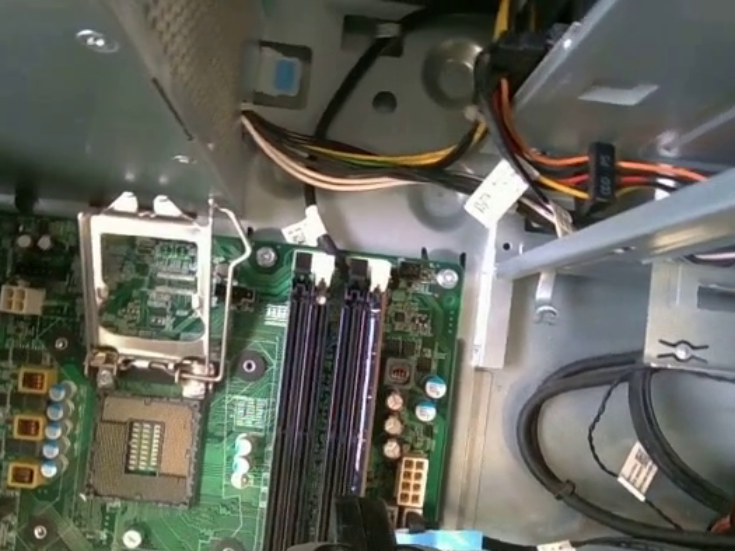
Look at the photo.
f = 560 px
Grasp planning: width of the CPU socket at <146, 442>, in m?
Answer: 0.040
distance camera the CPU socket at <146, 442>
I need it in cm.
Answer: 21.7
